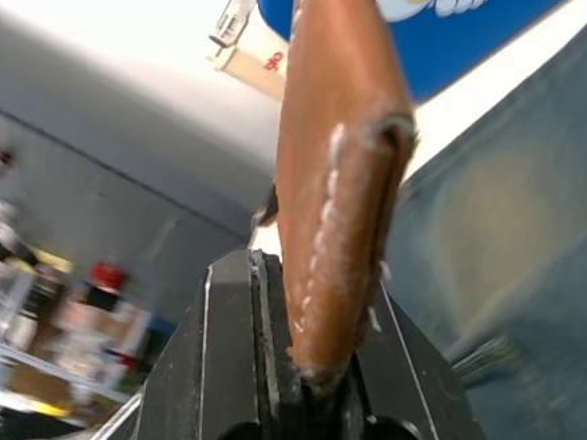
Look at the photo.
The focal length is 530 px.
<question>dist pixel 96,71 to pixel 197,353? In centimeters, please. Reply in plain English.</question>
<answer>The distance separating pixel 96,71 and pixel 197,353 is roughly 98.4 cm.</answer>
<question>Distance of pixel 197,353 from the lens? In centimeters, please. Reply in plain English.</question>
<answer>Looking through the camera, pixel 197,353 is about 6.5 cm away.</answer>
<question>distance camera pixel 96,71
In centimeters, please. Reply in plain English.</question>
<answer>The z-distance from the camera to pixel 96,71 is 94.0 cm.</answer>
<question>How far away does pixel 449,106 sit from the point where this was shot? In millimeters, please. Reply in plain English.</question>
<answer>The distance from the camera to pixel 449,106 is 482 mm.</answer>
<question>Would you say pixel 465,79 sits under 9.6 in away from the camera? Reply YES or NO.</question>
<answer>NO</answer>
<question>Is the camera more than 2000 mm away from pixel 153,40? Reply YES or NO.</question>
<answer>NO</answer>
